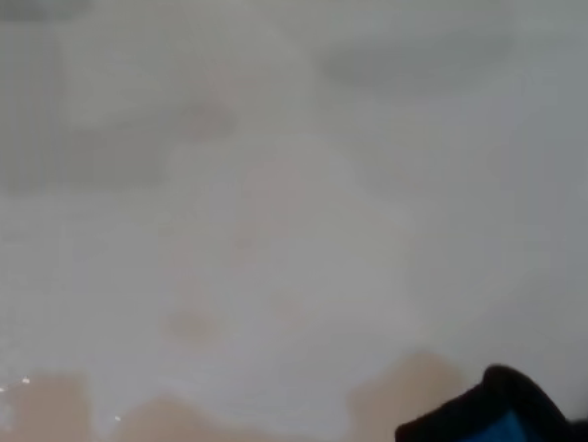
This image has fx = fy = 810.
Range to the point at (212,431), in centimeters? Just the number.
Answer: 23.8
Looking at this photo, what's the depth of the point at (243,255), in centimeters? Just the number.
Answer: 26.4
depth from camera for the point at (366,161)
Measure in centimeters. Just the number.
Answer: 27.9
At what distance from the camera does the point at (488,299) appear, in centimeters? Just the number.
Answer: 25.4
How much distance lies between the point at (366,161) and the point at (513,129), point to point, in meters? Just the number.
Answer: 0.054
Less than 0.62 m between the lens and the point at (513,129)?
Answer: Yes
